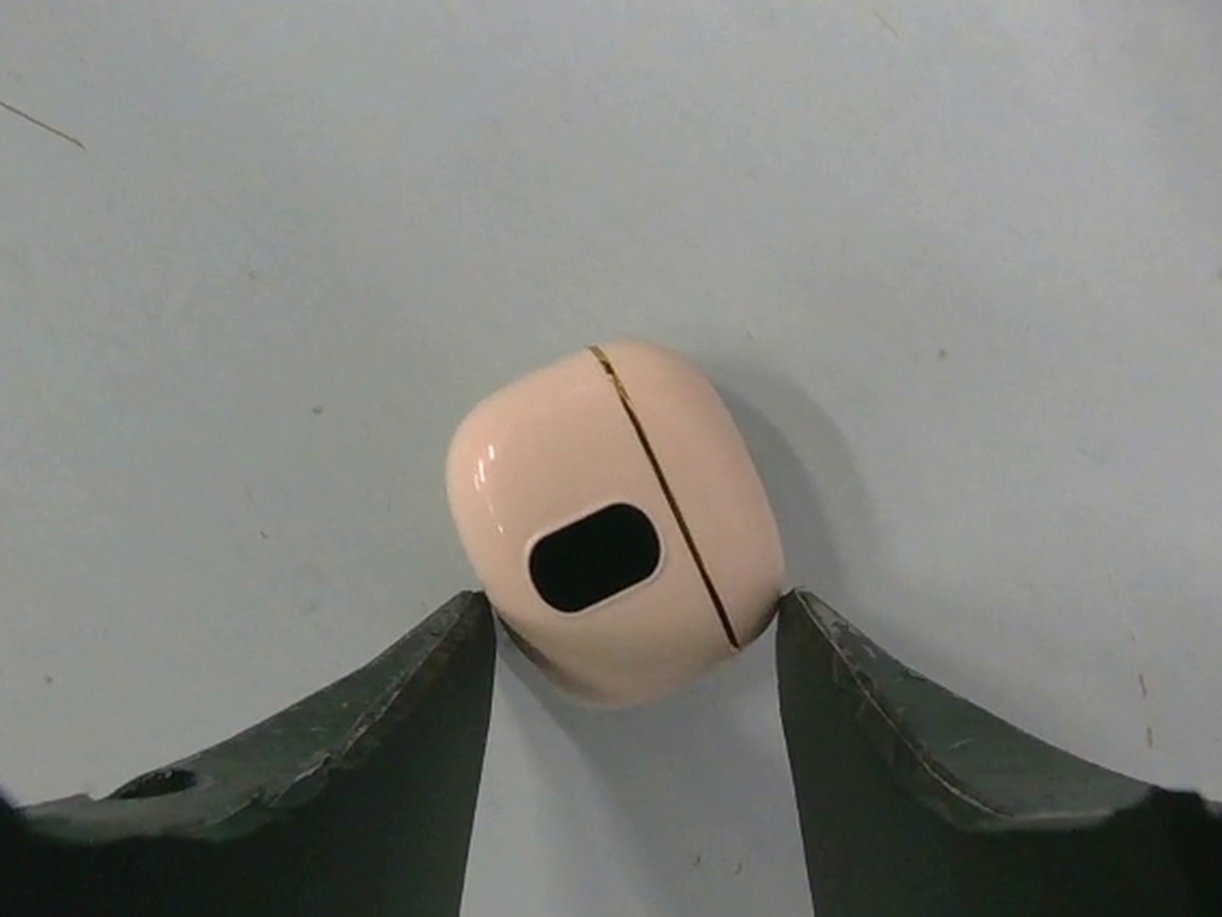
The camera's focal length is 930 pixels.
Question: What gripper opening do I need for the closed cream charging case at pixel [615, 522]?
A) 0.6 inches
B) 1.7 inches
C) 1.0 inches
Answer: B) 1.7 inches

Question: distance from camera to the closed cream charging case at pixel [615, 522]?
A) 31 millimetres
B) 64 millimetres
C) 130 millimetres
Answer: C) 130 millimetres

